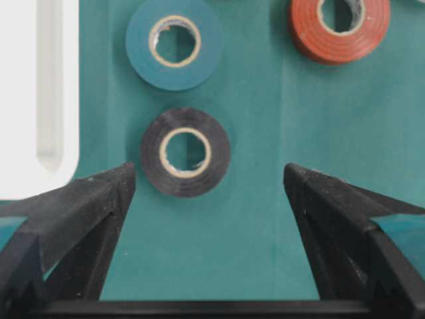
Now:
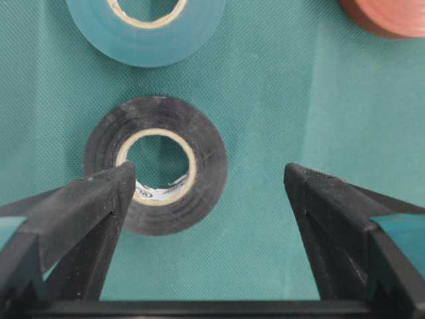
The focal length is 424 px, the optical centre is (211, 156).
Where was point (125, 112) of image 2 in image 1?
[165, 118]
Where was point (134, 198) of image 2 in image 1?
[172, 173]
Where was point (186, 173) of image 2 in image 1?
[205, 155]
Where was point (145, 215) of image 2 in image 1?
[180, 184]
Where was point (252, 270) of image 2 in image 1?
[252, 224]
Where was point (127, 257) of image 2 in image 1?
[167, 218]
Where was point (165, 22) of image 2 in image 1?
[186, 62]
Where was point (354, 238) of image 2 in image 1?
on the gripper
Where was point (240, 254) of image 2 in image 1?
[243, 213]
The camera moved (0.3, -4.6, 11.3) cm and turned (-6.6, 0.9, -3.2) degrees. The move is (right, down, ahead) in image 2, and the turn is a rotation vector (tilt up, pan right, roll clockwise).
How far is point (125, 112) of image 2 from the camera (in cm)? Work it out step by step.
In image 1: (165, 118)
Lens distortion: small
Without the rotation = (165, 118) rotated by (6.6, -0.9, 3.2) degrees = (161, 65)
Shift in y = 65 - 112 = -47 px
Pixels from centre = 65 - 156 = -91 px
Depth = (focal length × move down - pixels from centre × move ahead) / shift = (424 × (-4.6) - (-91) × 11.3) / (-47) = (-1950.4 - (-1028.3)) / (-47) = -922.1 / (-47) = 19.6 cm
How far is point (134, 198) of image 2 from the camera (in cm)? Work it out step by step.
In image 1: (172, 173)
Lens distortion: small
Without the rotation = (172, 173) rotated by (6.6, -0.9, 3.2) degrees = (166, 122)
Shift in y = 122 - 198 = -76 px
Pixels from centre = 122 - 156 = -34 px
Depth = (focal length × move down - pixels from centre × move ahead) / shift = (424 × (-4.6) - (-34) × 11.3) / (-76) = (-1950.4 - (-384.2)) / (-76) = -1566.2 / (-76) = 20.6 cm
